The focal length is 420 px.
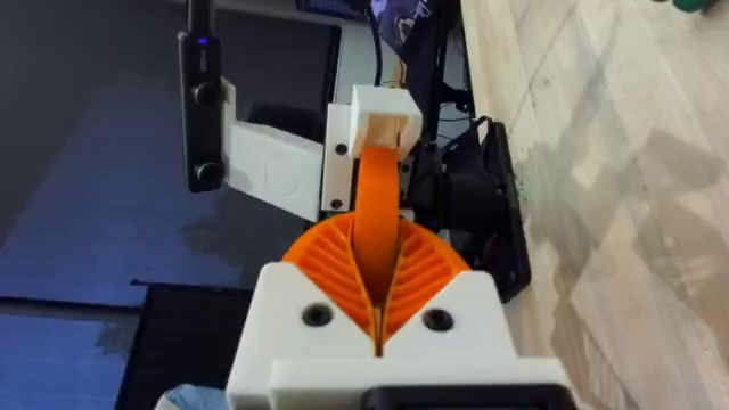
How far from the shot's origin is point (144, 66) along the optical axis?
8.184 feet

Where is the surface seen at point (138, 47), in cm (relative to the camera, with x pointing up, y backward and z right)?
(92.7, -253.5, -140.7)

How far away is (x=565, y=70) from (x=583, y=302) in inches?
7.95

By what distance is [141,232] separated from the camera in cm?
215.2

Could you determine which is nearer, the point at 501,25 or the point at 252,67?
the point at 501,25

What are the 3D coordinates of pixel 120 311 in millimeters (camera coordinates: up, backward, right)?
(-542, -2005, -1201)

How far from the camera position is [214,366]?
1.631 m

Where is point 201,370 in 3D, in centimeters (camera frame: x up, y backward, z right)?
(-66.7, -161.5, -65.3)

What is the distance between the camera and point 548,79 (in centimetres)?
39.9

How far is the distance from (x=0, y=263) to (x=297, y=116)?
7.910ft

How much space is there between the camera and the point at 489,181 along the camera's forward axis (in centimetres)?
44.1

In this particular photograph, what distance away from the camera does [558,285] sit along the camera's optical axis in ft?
1.120

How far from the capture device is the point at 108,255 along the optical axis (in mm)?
2087

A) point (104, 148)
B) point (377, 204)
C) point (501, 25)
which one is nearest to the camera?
point (377, 204)

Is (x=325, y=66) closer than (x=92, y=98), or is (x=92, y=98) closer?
(x=92, y=98)

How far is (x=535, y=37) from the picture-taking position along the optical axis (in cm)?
43.4

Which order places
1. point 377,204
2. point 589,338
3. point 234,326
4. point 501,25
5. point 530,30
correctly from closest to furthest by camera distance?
1. point 377,204
2. point 589,338
3. point 530,30
4. point 501,25
5. point 234,326

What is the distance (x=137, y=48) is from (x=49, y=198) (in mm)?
1024

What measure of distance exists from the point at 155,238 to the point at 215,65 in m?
2.107

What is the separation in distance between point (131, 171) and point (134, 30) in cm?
96.5

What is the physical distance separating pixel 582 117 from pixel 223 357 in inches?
65.67

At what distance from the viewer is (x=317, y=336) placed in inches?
4.09

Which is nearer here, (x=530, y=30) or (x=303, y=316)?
(x=303, y=316)
